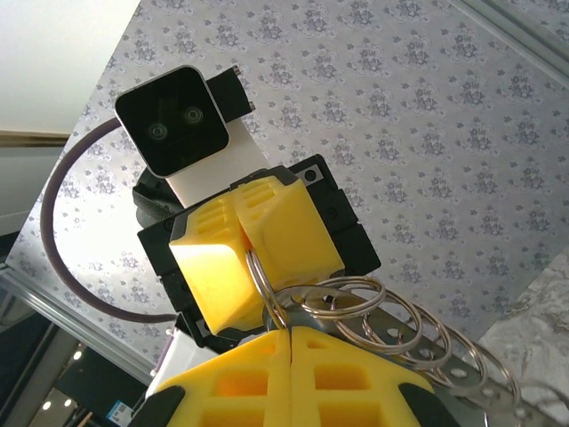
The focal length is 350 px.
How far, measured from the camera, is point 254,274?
0.305ft

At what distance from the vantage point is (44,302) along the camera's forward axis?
80.4 centimetres

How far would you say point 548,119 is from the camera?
649mm

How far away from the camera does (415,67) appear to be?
658 mm

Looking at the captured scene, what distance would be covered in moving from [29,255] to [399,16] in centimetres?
96.0

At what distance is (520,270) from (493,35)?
462 mm

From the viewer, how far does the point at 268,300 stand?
0.094m

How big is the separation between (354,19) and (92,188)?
64.9cm

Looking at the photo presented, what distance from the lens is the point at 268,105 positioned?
69.8cm

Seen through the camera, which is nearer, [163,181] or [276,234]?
[276,234]

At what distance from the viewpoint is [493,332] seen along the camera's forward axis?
646 millimetres

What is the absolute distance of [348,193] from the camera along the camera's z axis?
712mm

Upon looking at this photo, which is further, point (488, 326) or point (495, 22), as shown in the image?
point (488, 326)

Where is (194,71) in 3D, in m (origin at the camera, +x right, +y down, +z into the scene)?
(-0.041, -0.064, 0.156)

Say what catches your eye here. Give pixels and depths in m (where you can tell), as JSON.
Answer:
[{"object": "keyring", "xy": [260, 271]}, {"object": "key", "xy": [311, 309], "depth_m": 0.101}]

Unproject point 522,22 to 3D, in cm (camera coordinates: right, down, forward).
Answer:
(41.4, -33.5, 60.2)

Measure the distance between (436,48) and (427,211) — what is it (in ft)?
1.020
